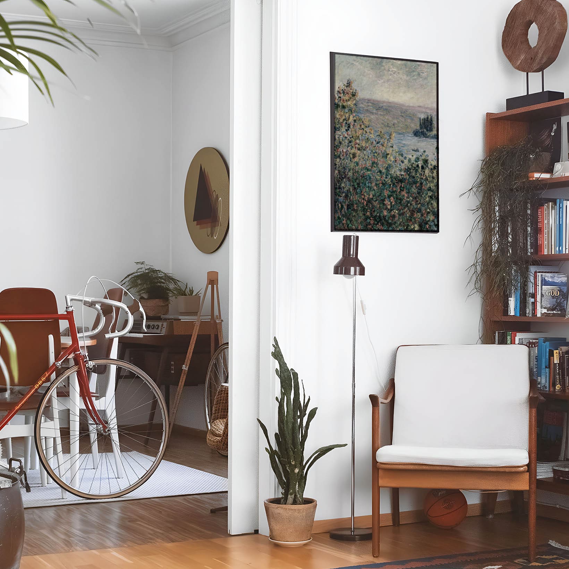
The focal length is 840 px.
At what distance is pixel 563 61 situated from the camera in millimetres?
4046

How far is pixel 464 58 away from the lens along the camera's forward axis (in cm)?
400

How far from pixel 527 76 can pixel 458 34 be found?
1.29ft

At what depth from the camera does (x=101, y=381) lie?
6.07 metres

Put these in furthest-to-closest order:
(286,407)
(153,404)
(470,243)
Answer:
(153,404), (470,243), (286,407)

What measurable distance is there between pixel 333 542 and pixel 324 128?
1.75 m

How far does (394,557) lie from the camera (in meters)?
3.19

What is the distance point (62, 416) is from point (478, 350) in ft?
12.3

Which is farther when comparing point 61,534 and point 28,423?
point 28,423

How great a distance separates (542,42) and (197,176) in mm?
3265

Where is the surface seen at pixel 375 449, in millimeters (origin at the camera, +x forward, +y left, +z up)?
(3229, -354, -640)

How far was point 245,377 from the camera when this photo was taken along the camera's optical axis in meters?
3.58

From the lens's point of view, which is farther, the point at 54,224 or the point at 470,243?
the point at 54,224

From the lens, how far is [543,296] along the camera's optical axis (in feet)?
12.6

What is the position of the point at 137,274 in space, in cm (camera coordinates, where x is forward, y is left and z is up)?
(674, 118, 8)

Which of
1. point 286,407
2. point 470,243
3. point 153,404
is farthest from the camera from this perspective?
point 153,404

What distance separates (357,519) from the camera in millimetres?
3652

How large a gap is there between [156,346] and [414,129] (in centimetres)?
313

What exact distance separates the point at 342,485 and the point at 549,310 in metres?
1.23

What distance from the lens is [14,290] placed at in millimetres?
4058

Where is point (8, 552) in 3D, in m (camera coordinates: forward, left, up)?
(2.67, 0.89, -0.86)

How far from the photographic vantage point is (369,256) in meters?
3.75
